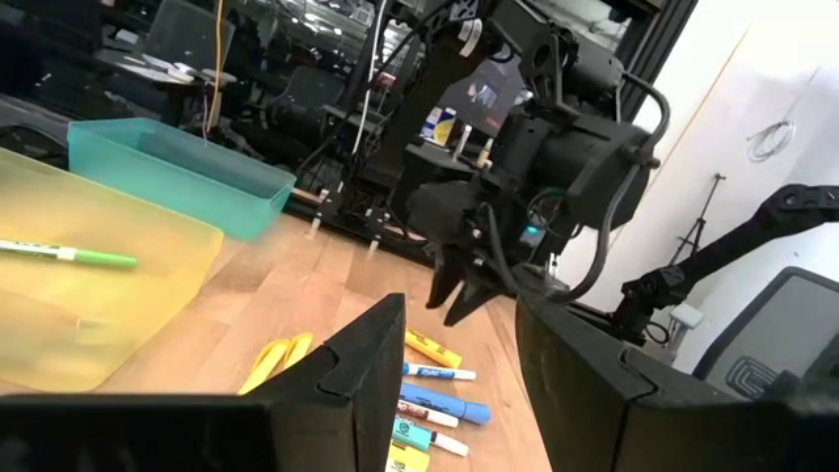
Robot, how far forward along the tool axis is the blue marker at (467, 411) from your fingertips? 0.23 meters
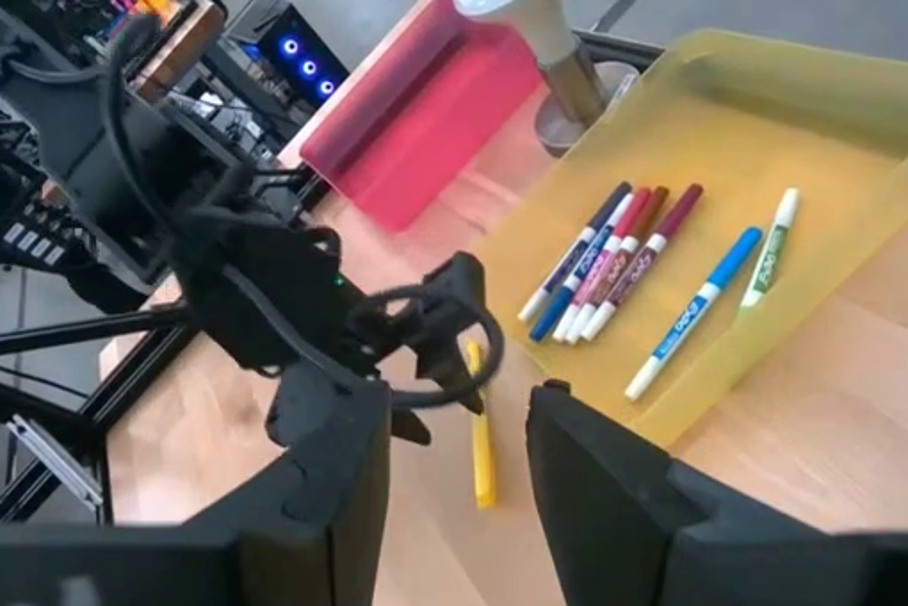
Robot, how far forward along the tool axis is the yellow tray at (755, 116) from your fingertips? 0.35 meters
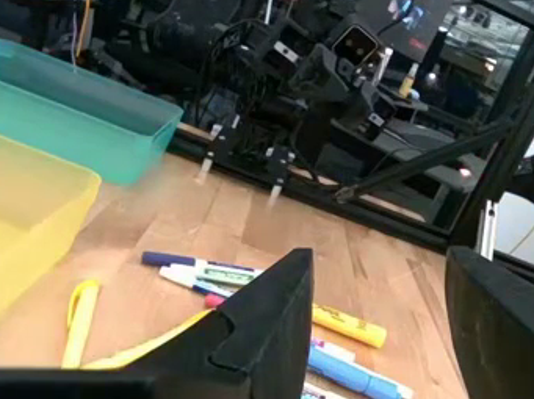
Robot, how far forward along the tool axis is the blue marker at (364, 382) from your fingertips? 0.23 meters
